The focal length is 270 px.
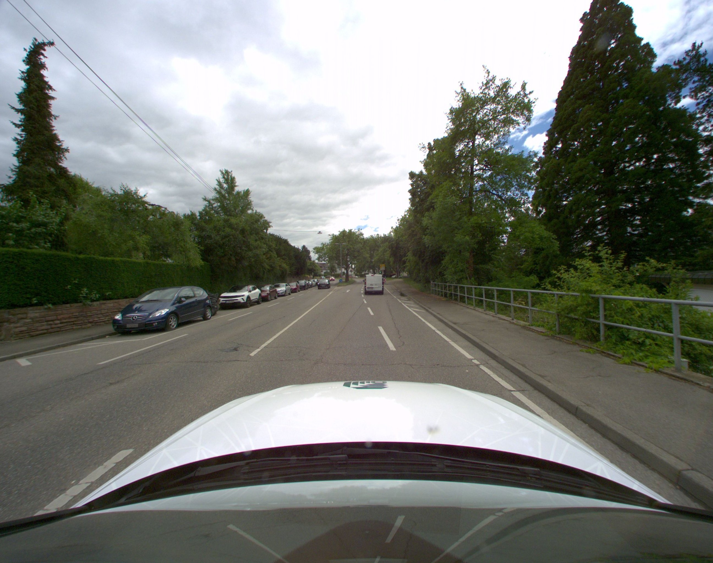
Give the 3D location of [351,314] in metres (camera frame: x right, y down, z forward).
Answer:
(-0.42, 1.50, 11.62)

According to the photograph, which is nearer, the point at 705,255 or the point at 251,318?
the point at 251,318

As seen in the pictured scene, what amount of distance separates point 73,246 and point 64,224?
0.98m

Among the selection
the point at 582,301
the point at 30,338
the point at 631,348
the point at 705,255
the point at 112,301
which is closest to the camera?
the point at 631,348

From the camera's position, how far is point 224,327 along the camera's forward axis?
9.41 meters

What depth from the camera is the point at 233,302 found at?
16.9 meters

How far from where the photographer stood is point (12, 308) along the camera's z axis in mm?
8118

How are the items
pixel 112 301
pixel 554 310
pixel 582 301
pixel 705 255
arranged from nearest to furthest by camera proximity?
pixel 582 301 < pixel 554 310 < pixel 112 301 < pixel 705 255

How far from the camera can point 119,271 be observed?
11.8 m

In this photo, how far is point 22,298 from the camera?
27.0 ft

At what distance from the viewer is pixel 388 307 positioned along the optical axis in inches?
577

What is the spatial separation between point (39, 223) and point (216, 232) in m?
9.98

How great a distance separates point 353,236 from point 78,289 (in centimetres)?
5313

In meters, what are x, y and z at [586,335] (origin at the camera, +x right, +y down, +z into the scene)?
(4.74, 1.15, 5.63)

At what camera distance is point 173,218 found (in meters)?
16.7

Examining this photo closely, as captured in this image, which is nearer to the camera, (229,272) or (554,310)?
(554,310)

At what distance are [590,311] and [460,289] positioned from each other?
396 inches

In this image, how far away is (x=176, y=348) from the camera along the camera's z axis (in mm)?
6483

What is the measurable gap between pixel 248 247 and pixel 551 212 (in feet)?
93.8

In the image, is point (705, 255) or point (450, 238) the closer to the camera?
point (450, 238)

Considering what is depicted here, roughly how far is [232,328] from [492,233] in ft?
57.6

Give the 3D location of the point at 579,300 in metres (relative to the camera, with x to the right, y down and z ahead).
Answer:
(4.42, 0.40, 5.41)

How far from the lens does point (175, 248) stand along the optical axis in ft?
53.8
